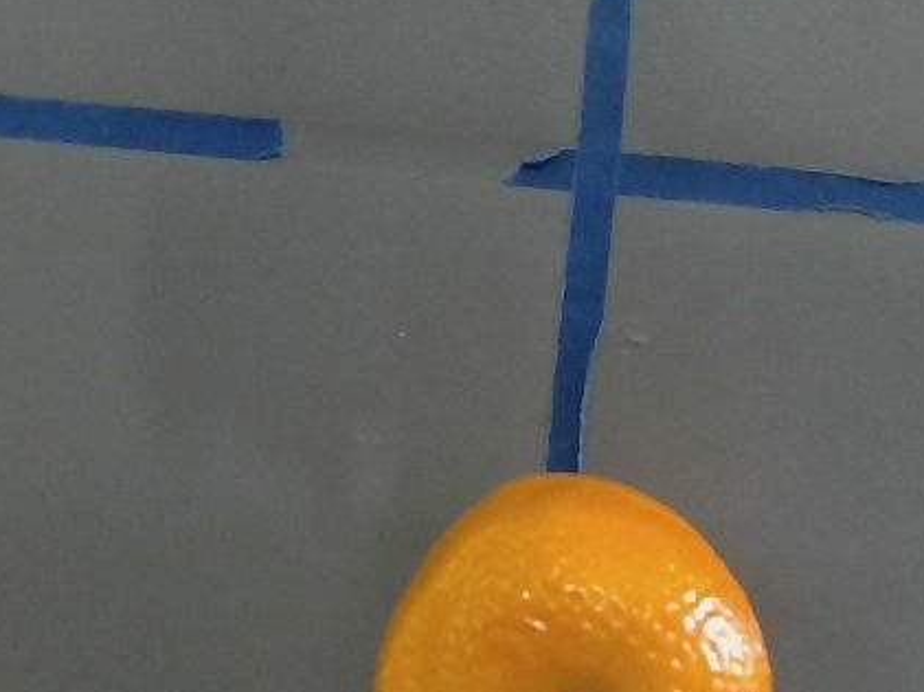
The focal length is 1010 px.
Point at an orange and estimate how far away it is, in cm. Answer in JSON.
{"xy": [573, 616], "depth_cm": 17.1}
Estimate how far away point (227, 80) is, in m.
0.235
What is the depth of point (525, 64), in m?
0.234
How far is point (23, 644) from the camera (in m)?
0.223
